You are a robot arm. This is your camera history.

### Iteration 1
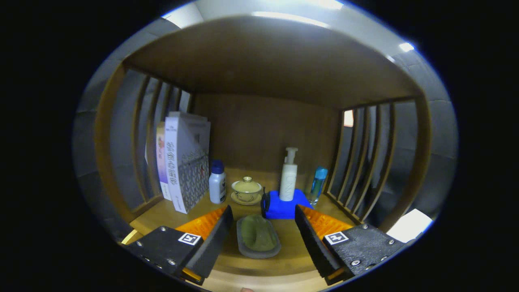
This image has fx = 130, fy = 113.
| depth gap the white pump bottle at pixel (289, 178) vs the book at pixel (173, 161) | 5.4 inches |

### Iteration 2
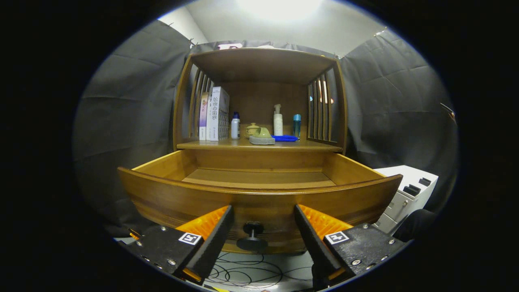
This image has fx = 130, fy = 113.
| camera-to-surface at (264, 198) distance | 5.5 inches |
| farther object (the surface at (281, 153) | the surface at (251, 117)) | the surface at (251, 117) |
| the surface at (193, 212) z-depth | 5.6 inches |
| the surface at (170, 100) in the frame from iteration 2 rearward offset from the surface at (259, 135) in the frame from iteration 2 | 15.3 inches |

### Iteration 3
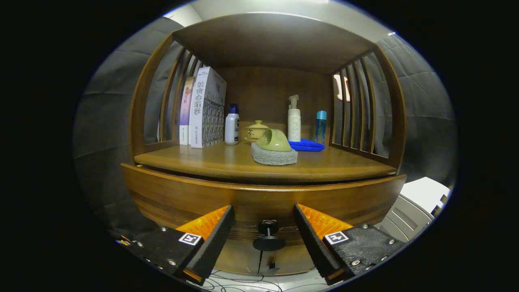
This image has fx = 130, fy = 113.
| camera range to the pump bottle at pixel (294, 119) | 15.8 inches |
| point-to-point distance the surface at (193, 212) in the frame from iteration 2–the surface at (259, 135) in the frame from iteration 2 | 12.3 inches |
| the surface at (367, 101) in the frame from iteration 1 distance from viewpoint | 9.2 inches |
